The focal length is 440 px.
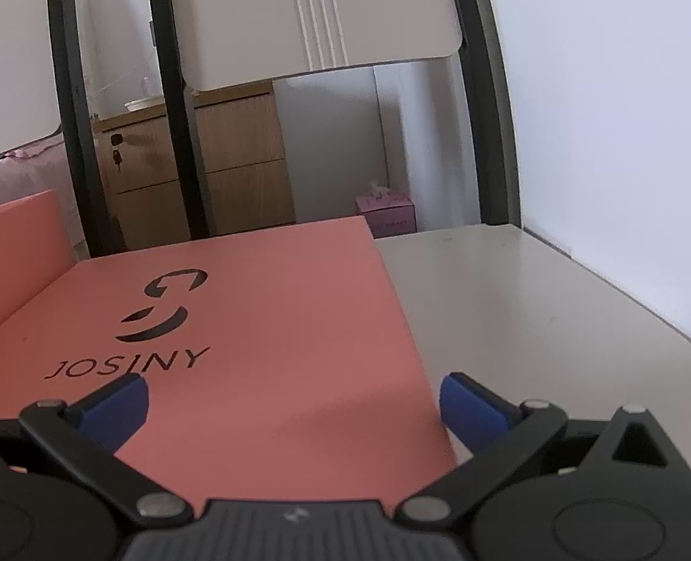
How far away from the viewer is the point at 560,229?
1.247 ft

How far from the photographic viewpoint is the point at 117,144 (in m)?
0.842

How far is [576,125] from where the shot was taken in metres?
0.317

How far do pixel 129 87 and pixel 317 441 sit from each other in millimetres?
1371

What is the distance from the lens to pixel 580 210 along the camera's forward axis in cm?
33.9

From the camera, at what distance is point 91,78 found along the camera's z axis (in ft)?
3.557

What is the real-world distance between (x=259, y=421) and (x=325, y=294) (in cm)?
11.5

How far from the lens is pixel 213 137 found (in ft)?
2.906

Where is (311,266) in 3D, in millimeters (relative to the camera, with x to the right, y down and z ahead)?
(-24, -10, 318)

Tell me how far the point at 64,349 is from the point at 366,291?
7.56 inches

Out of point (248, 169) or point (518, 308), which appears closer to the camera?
point (518, 308)

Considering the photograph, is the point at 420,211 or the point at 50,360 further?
the point at 420,211

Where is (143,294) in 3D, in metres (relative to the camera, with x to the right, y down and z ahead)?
(-0.148, 0.011, 0.308)

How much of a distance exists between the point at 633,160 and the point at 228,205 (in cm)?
83.9

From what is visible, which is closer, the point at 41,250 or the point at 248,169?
the point at 41,250

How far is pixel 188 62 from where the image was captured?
0.402m

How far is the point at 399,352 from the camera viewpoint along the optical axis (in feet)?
0.659
